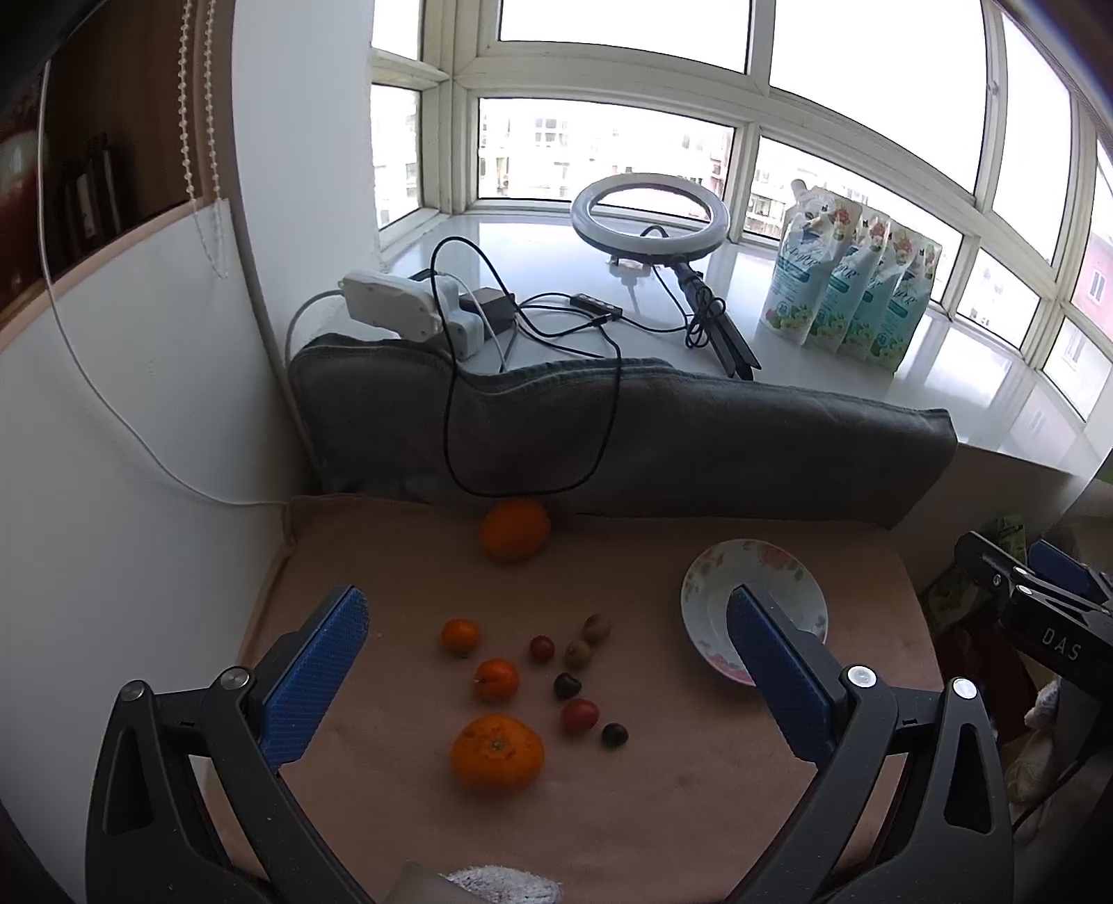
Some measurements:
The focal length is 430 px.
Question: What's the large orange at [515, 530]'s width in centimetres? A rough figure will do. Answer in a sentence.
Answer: My estimate is 7 cm.

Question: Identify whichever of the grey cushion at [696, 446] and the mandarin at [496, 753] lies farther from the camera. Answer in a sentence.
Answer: The grey cushion is the farther one.

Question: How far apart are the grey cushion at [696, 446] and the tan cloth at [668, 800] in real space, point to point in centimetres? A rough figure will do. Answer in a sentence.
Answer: The distance is about 33 cm.

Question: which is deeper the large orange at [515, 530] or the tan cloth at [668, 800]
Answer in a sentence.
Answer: It would be the large orange.

